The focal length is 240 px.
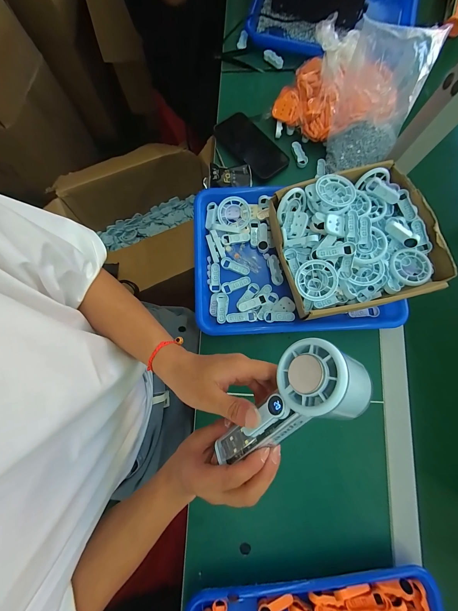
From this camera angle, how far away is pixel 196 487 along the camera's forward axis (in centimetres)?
21.5

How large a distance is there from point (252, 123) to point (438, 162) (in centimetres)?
45.3

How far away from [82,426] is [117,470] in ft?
0.328

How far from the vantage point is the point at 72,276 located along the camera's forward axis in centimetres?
25.8

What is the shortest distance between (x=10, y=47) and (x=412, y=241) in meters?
1.257

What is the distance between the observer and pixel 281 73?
49.4 cm

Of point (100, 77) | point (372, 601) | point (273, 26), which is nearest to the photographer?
point (372, 601)

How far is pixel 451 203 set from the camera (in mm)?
589

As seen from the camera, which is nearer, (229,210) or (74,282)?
(74,282)

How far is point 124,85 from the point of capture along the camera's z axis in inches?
40.27

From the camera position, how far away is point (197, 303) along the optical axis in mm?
381

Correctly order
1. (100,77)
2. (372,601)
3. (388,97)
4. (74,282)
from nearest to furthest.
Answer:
1. (74,282)
2. (372,601)
3. (388,97)
4. (100,77)

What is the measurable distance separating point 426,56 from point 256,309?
397 mm

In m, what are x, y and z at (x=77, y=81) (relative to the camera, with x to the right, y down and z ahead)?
(-0.642, -0.949, 1.031)

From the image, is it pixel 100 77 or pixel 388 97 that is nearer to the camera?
pixel 388 97

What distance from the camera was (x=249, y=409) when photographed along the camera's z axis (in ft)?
0.665

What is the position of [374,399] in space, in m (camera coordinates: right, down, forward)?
(0.231, 0.148, 0.370)

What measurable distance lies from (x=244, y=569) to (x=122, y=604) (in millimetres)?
499

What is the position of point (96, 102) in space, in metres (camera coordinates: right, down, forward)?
(-0.608, -0.929, 1.115)

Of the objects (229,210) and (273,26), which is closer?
(229,210)

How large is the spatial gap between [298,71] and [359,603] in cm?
82.8

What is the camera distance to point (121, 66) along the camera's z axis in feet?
3.103

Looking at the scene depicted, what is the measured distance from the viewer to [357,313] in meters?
0.386
